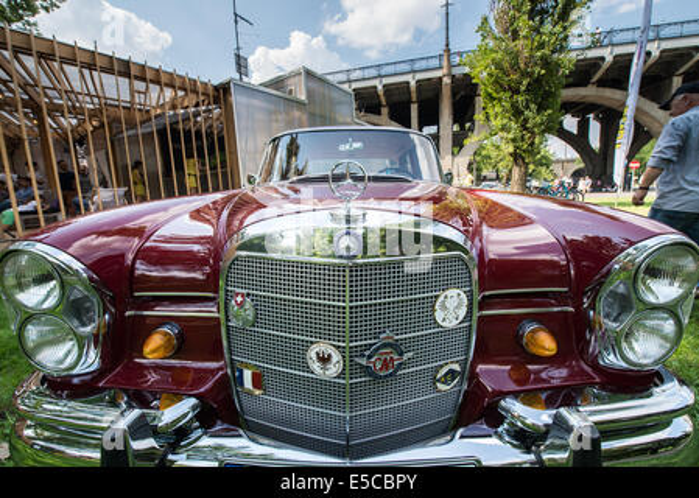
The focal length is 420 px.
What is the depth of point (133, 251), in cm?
114.1
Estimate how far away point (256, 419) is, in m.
1.155
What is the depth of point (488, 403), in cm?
108.6
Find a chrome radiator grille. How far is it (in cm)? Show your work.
Position in the image: (352, 332)
Edges: (228, 344), (467, 357)
Apparent size = √((467 − 228)² + (357 − 344)²) = 239 px
Actual size ≈ 62.0 cm
Depth = focal length × actual size / apparent size = 420 × 62.0 / 239 = 109.0 cm
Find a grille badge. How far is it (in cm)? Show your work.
Position in the image: (383, 358)
Edges: (366, 371), (400, 346)
Apparent size = √((400 − 366)² + (371 − 346)²) = 42 px
Actual size ≈ 10.7 cm
Depth = focal length × actual size / apparent size = 420 × 10.7 / 42 = 107.0 cm
